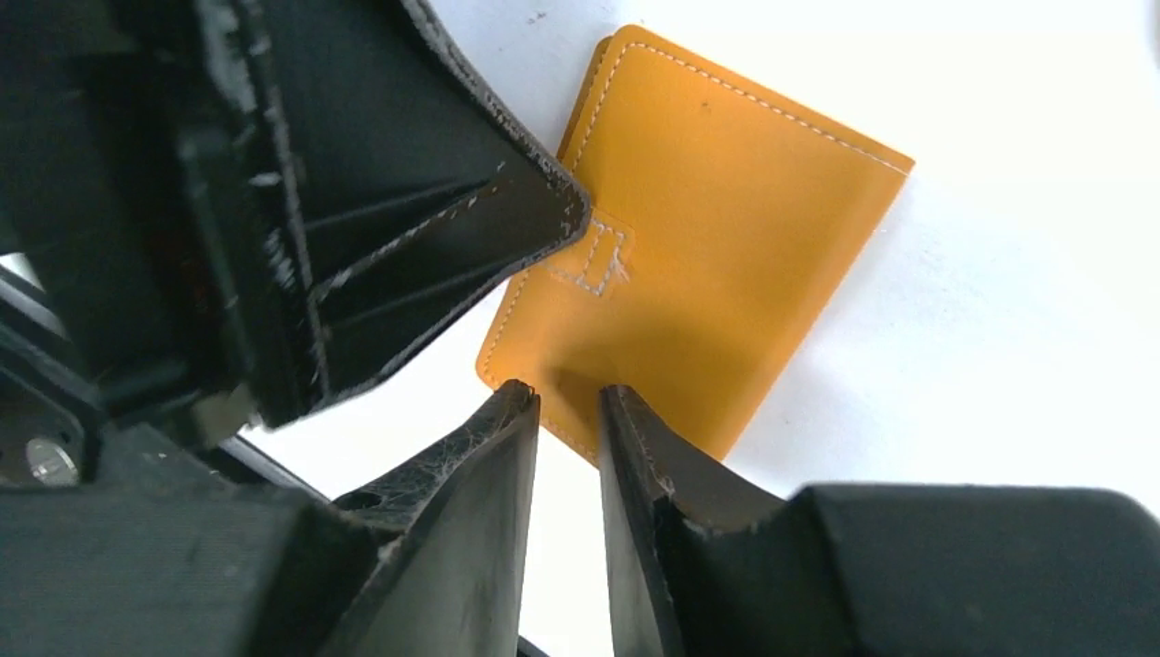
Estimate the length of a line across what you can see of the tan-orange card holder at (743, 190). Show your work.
Physical size ~ 10.8 cm
Opposite edges: (585, 458), (763, 88)
Size in pixels = sqrt((763 - 585)**2 + (458 - 88)**2) = 411 px
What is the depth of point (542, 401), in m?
0.17
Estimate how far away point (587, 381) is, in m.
0.17
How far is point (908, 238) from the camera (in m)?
0.14
